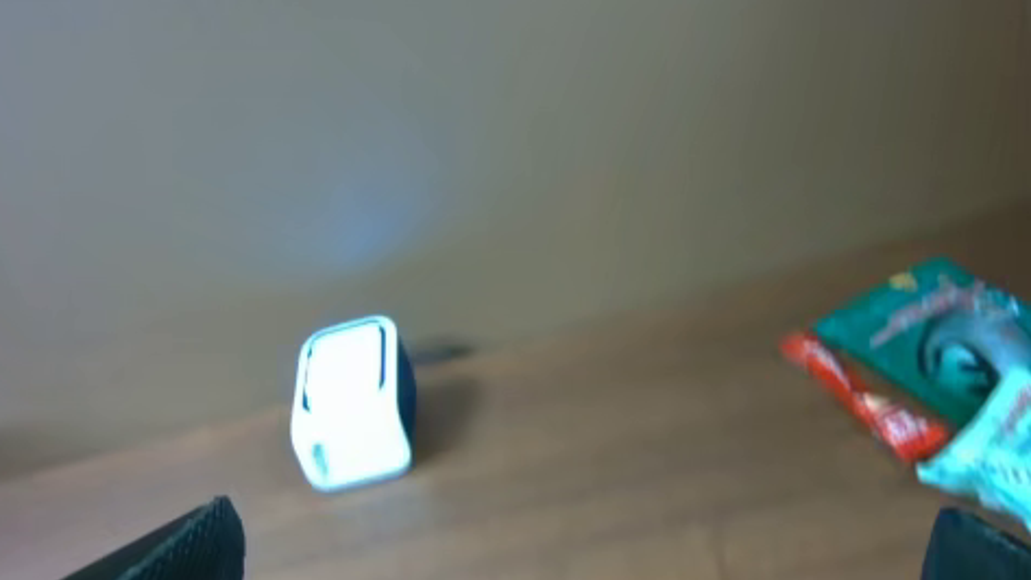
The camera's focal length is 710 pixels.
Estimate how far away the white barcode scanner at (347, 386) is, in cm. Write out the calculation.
True size ≈ 14.2 cm
Edge pixels: (335, 325), (367, 483)
Size in pixels = √((367 - 335)² + (483 - 325)²) = 161 px
Depth = focal length · true size / size in pixels = 710 · 14.2 / 161 = 62.6 cm
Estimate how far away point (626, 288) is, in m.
0.712
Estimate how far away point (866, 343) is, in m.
0.558
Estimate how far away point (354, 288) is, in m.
0.677
